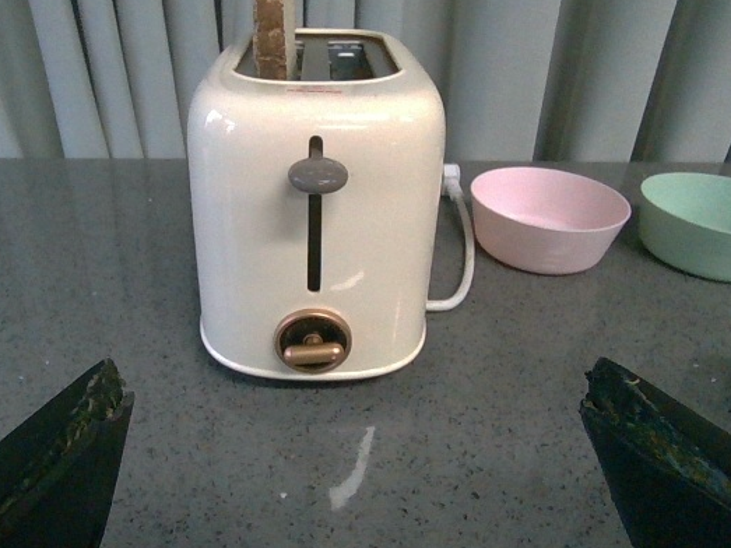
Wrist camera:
Are the gripper and the toaster aligned to within 30 millimeters?
(a) No (b) Yes
-> (b) Yes
How far are the gripper fingertips from the green bowl near <679, 234>?
(a) 218 millimeters (b) 115 millimeters (c) 412 millimeters
-> (c) 412 millimeters
Checking alignment with the pink bowl near <555, 238>: does the arm go left or right?
(a) right (b) left
-> (a) right
how far forward must the claw go to be level with the pink bowl near <555, 238>
(a) 176 millimeters (b) 118 millimeters (c) 263 millimeters
-> (c) 263 millimeters
What is the remaining forward travel for the fingers to reach the toaster?
(a) 73 millimeters (b) 129 millimeters (c) 41 millimeters
-> (b) 129 millimeters
